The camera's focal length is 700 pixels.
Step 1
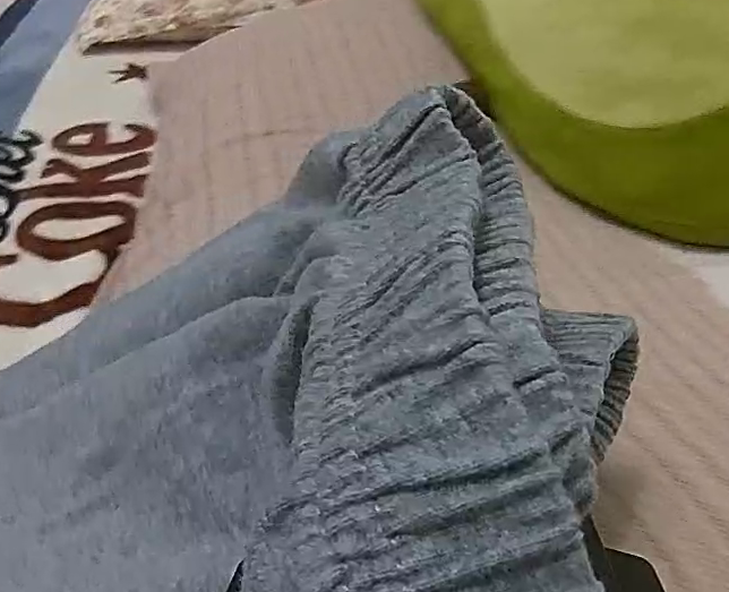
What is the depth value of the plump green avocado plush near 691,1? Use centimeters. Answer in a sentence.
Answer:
The plump green avocado plush near 691,1 has a depth from the camera of 28.6 cm.
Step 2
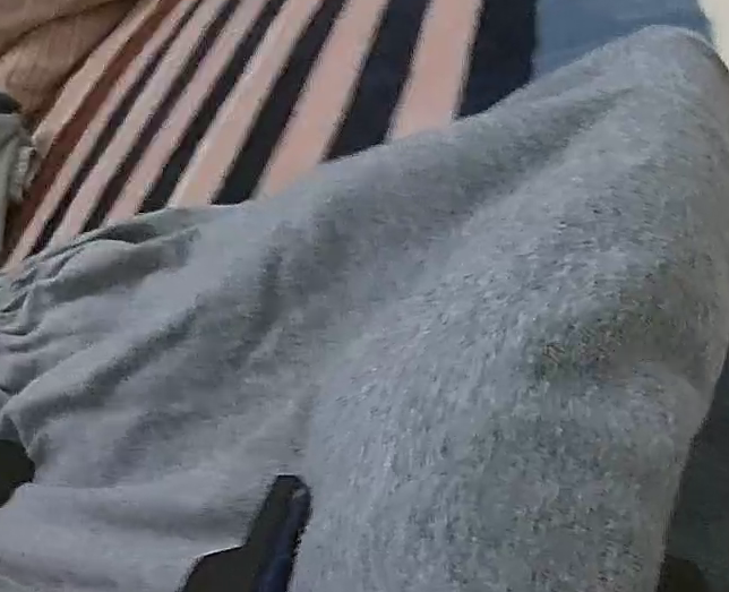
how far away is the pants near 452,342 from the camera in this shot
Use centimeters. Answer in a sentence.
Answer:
The photo places the pants near 452,342 at a depth of 9.9 cm.
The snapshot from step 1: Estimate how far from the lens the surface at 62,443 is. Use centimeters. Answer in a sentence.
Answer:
From the lens, the surface at 62,443 is about 16.3 cm away.
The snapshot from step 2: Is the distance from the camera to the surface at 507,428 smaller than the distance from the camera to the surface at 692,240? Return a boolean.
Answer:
True
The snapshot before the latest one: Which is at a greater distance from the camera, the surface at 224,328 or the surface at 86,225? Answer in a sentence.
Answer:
Between the surface at 224,328 and the surface at 86,225, the one lying at greater depth is the surface at 86,225.
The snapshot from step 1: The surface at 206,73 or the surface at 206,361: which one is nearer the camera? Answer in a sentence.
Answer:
Out of the surface at 206,73 and the surface at 206,361, closest to the camera is the surface at 206,361.
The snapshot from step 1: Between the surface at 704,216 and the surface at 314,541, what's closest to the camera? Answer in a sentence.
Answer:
Between the surface at 704,216 and the surface at 314,541, the one closer to the camera is the surface at 314,541.
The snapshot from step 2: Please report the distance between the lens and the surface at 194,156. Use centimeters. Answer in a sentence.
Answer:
The surface at 194,156 appears at a camera distance of 37.2 cm.
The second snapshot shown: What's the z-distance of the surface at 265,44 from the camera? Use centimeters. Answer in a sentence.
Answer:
The surface at 265,44 has a depth from the camera of 42.9 cm.
